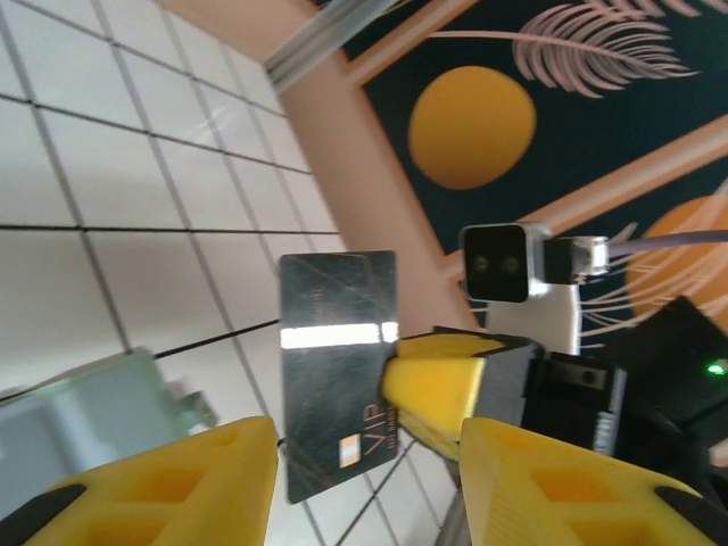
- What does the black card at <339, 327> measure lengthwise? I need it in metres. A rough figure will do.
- Approximately 0.08 metres.
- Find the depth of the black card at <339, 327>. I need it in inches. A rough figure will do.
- 6 inches from the camera.
